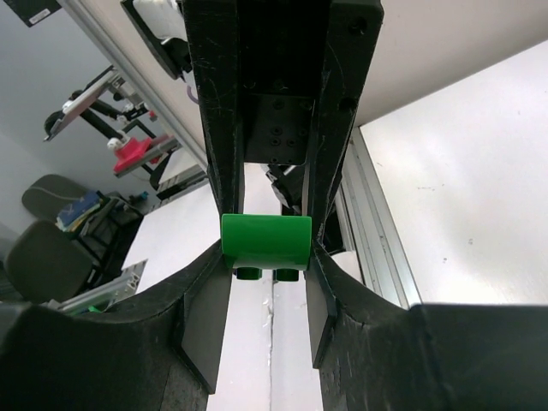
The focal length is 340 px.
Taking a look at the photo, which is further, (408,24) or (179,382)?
(408,24)

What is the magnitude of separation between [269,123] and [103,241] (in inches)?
112.52

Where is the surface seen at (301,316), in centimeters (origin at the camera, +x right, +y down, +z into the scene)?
(2.9, 16.2, 48.1)

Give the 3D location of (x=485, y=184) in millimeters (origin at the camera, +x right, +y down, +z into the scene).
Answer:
(294, -27, 482)

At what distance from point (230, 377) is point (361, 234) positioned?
0.954 feet

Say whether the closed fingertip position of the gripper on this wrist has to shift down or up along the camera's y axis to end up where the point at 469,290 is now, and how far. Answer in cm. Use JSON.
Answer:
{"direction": "down", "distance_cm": 8.4}

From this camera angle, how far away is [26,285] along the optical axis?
1.615 metres

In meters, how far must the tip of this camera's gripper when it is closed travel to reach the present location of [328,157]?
0.048

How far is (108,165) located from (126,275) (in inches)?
80.99

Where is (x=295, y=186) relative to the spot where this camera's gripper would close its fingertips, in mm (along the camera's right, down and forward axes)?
(28, -45, 362)

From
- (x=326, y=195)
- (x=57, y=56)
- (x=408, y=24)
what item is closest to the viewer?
(x=326, y=195)

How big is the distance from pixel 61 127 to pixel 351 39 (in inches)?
36.23

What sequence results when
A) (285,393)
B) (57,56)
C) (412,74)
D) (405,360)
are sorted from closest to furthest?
(405,360), (285,393), (412,74), (57,56)

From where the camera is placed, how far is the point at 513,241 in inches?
15.99

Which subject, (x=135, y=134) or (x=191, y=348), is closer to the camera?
(x=191, y=348)

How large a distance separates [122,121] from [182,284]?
1450 mm

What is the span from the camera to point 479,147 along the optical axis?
53.5 centimetres

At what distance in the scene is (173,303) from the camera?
0.077m

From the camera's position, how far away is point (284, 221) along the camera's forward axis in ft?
0.400

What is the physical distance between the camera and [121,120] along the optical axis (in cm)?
134.9

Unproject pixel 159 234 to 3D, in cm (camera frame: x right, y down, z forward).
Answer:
(-32.2, 8.2, 88.7)

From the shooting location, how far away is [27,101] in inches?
87.13

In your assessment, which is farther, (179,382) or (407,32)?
(407,32)

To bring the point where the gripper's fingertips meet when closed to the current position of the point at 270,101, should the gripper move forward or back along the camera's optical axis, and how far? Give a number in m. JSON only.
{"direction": "forward", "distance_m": 0.027}

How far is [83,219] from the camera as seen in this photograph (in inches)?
94.47

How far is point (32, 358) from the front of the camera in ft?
0.112

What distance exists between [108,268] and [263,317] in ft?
8.025
